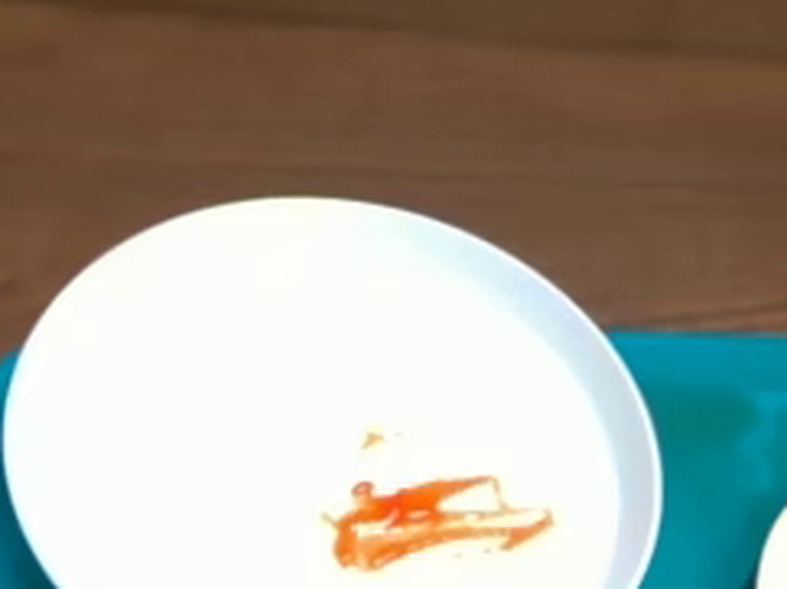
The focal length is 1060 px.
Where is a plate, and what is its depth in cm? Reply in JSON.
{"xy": [304, 349], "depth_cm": 34.9}
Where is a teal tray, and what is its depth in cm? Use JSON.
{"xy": [775, 408], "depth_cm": 37.9}
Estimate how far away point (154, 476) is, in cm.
29.7
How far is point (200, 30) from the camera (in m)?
0.587
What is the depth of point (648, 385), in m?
0.375
